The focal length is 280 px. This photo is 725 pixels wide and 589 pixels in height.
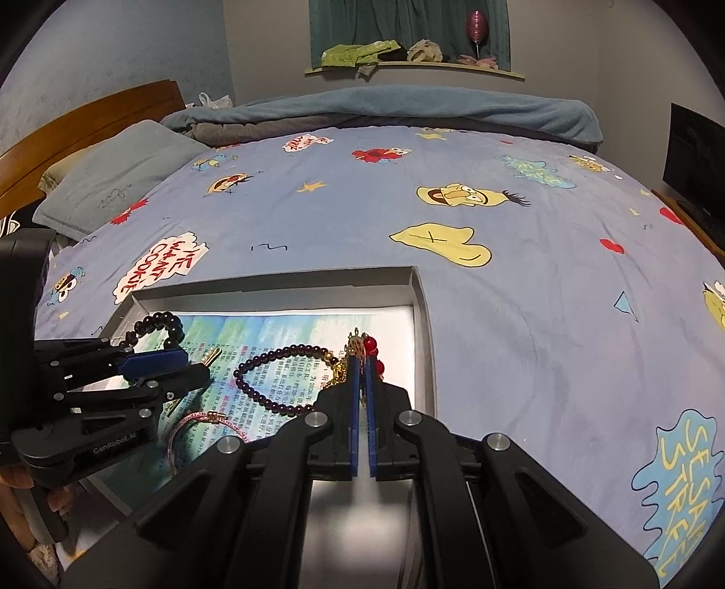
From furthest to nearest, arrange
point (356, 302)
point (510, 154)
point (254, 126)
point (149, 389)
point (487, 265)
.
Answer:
point (254, 126)
point (510, 154)
point (487, 265)
point (356, 302)
point (149, 389)

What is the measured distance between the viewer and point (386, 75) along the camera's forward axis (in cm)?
152.9

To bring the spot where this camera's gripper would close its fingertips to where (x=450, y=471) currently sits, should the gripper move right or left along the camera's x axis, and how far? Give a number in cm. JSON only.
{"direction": "right", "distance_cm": 2.2}

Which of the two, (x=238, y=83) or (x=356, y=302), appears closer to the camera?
(x=356, y=302)

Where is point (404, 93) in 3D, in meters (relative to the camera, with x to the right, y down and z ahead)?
(0.161, -0.713, 0.779)

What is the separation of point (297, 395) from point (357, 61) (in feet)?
6.957

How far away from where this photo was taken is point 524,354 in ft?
0.512

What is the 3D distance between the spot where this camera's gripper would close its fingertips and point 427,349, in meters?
0.036

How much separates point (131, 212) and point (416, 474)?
779 millimetres

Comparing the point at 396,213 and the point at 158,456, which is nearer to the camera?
the point at 158,456

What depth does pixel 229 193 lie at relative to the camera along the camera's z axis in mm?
479

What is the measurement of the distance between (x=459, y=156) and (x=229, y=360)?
0.553 meters

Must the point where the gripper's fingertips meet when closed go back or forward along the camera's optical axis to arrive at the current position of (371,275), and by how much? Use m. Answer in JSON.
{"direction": "forward", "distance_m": 0.055}

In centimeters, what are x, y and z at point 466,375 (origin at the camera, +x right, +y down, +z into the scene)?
(6.4, 4.7, 15.3)

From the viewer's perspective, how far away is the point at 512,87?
1350 mm

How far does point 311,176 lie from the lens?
0.478 metres

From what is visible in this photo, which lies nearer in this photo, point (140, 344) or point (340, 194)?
point (140, 344)

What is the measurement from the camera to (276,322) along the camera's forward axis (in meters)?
0.207

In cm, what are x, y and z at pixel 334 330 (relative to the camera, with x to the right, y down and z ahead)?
(-1.7, 2.3, 19.2)

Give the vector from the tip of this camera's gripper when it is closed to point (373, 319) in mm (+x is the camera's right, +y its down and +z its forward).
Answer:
(9, -21, 66)

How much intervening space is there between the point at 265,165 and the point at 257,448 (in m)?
0.658

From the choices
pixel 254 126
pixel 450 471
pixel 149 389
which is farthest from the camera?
pixel 254 126

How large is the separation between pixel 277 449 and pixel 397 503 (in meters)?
0.078

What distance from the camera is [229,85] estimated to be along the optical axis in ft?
5.195

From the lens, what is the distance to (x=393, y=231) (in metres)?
0.289

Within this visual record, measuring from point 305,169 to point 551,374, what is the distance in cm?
54.0

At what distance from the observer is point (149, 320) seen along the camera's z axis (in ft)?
0.726
